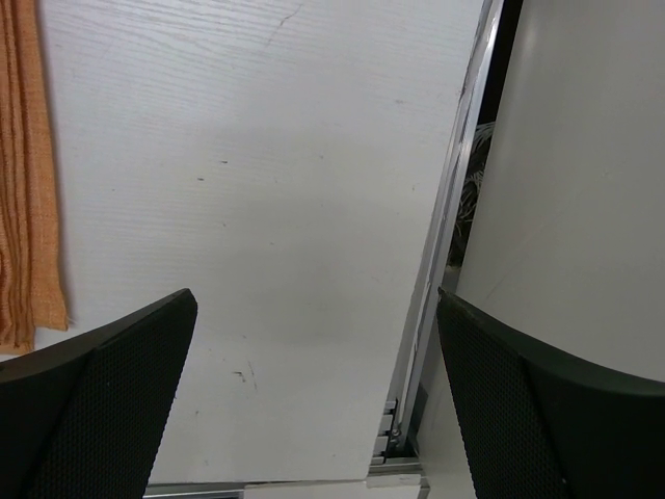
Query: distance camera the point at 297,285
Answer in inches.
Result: 14in
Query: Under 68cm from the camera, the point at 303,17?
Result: yes
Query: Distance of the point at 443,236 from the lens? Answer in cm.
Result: 38cm
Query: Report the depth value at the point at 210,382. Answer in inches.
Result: 14in
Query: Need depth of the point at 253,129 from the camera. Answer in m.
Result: 0.30m
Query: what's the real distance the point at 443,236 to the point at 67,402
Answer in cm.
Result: 35cm
